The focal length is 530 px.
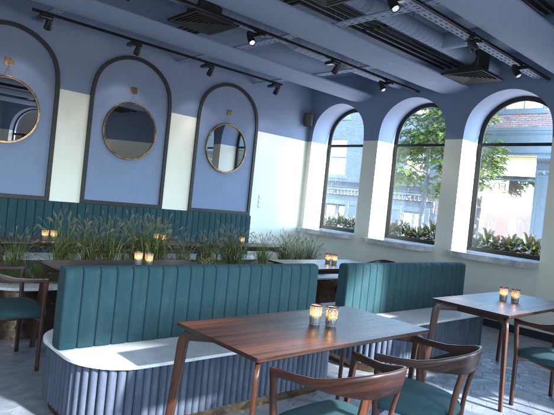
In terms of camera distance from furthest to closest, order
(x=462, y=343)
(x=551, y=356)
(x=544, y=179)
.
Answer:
(x=544, y=179)
(x=462, y=343)
(x=551, y=356)

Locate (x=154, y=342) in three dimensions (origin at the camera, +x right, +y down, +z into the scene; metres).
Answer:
(-0.81, 0.90, 3.53)

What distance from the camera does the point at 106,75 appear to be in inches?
299

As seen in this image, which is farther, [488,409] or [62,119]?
[62,119]

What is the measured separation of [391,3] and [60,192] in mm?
5045

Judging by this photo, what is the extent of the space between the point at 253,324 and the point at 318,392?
1.46m

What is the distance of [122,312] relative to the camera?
3423 millimetres

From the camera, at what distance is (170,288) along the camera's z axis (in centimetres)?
364

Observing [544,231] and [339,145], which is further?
[339,145]

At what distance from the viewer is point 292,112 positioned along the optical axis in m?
10.1

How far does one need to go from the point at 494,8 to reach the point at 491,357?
11.9ft

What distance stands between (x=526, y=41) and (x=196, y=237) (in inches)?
220

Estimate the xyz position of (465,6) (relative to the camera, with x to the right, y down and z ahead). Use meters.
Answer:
(1.68, -1.80, 4.68)

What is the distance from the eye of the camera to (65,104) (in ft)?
23.8

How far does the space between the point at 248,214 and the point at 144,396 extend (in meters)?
6.47

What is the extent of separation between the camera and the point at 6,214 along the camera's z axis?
22.3 feet

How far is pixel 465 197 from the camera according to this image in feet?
26.6

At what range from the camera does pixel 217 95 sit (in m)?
8.89

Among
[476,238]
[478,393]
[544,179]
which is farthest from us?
[476,238]

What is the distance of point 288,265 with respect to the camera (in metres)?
4.42

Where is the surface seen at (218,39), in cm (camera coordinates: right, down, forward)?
(-92, -265, 830)

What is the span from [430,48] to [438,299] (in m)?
4.41

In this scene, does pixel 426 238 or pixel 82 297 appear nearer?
pixel 82 297
